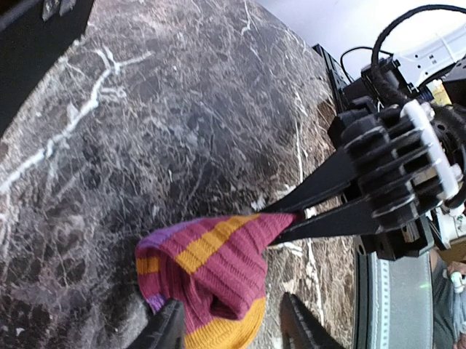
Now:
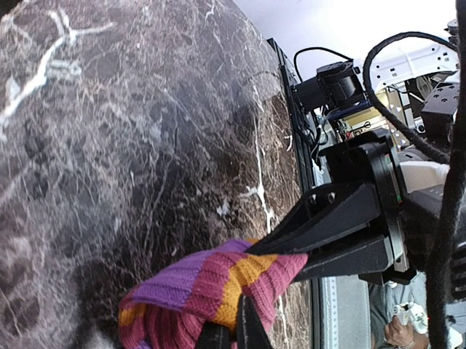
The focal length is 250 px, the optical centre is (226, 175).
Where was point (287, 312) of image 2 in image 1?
[327, 308]
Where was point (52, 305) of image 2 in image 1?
[95, 267]
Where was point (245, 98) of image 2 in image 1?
[285, 104]
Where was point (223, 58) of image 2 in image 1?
[261, 69]
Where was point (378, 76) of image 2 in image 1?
[419, 66]
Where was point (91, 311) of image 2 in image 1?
[126, 276]
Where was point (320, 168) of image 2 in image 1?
hidden
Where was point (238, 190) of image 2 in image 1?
[275, 187]
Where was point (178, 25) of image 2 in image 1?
[213, 45]
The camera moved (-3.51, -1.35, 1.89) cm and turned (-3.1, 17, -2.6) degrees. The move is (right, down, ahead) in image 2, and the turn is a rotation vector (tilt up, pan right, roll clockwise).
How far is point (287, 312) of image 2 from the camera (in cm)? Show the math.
In image 1: (327, 308)
Lens distortion: too large to triangulate
Depth by eye ~ 22.8 cm
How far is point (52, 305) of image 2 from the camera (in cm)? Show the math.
In image 1: (95, 267)
Lens distortion: too large to triangulate
Depth by eye ~ 7.8 cm
